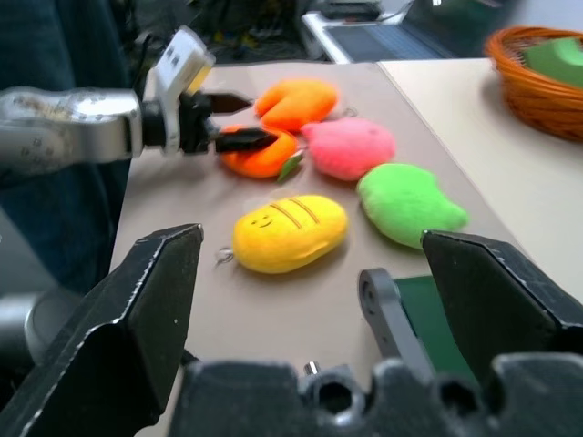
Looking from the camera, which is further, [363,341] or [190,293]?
[363,341]

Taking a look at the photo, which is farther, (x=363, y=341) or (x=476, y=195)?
(x=476, y=195)

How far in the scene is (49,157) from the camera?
31.6 cm

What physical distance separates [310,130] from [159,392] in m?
0.374

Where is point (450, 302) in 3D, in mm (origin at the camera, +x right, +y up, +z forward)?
(41, -21, 89)

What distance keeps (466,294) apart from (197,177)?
36.1 centimetres

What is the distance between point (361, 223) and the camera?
36.8cm

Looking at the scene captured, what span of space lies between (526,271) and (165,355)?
2.81 inches

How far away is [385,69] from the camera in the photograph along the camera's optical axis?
0.604 m

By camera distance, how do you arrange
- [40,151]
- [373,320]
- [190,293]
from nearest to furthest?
[190,293]
[373,320]
[40,151]

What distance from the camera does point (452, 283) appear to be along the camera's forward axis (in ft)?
0.287

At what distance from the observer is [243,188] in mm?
398

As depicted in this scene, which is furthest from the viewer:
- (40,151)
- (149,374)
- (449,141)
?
(449,141)

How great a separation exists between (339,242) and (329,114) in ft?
0.838

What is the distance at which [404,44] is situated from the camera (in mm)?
991

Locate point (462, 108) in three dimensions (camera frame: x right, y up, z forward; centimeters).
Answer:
(26.6, 16.6, 54.1)

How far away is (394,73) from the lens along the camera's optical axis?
2.002ft

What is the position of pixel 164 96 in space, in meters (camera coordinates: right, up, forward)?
(-0.116, 0.116, 0.339)

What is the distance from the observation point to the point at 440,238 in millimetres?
93

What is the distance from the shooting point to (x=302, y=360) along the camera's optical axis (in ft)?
0.873

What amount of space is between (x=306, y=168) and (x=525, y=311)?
1.226 feet

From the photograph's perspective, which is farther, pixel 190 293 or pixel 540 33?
pixel 540 33

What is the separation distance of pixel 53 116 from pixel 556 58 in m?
0.605
